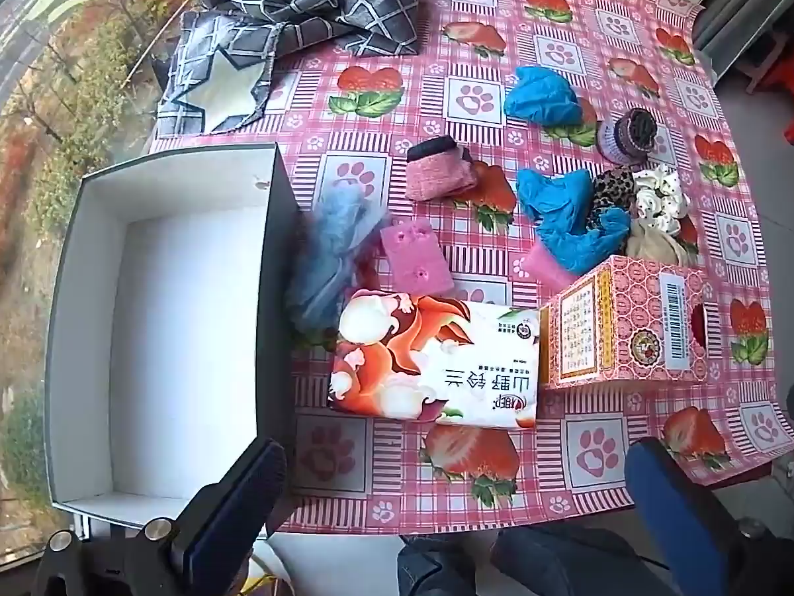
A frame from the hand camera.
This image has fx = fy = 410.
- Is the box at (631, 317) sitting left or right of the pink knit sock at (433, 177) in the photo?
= right
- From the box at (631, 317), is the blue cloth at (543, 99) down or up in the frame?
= up
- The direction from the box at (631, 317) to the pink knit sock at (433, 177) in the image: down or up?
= up
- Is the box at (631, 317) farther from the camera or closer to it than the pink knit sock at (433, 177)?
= closer
